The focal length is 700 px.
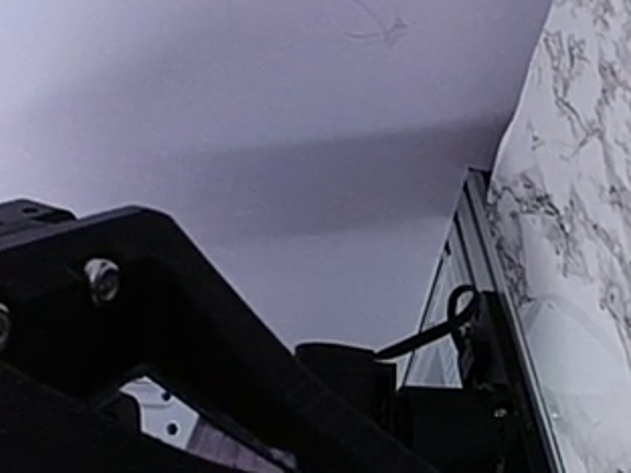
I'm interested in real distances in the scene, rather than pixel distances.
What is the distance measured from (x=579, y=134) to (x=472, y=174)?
188mm

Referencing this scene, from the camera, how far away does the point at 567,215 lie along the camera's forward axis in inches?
13.38

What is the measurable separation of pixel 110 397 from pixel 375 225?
0.475m

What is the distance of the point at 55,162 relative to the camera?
1.720 feet

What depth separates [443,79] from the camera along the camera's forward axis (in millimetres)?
483

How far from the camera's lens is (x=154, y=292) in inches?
4.09

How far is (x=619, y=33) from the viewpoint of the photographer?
11.71 inches

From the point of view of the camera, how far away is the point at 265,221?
1.864 ft

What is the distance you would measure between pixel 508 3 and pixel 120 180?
319mm

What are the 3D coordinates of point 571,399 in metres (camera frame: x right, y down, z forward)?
(0.122, 0.078, 0.312)

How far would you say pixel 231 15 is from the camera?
0.452 m

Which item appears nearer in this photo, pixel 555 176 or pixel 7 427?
pixel 7 427

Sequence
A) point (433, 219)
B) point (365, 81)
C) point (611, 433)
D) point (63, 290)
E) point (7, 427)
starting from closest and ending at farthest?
1. point (7, 427)
2. point (63, 290)
3. point (611, 433)
4. point (365, 81)
5. point (433, 219)

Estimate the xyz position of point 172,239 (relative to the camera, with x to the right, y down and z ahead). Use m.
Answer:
(-0.023, 0.000, 0.111)

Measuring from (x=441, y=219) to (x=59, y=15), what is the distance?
33.6 centimetres

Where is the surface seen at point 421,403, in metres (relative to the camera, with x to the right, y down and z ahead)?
(0.056, 0.089, 0.360)

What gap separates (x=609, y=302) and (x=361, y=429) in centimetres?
23.4

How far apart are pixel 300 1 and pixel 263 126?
10.1cm

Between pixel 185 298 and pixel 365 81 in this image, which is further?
pixel 365 81

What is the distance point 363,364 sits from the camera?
0.351 metres

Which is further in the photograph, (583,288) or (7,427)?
(583,288)

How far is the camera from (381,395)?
34.9 centimetres

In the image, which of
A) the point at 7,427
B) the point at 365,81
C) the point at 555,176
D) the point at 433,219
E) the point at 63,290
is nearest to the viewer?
the point at 7,427
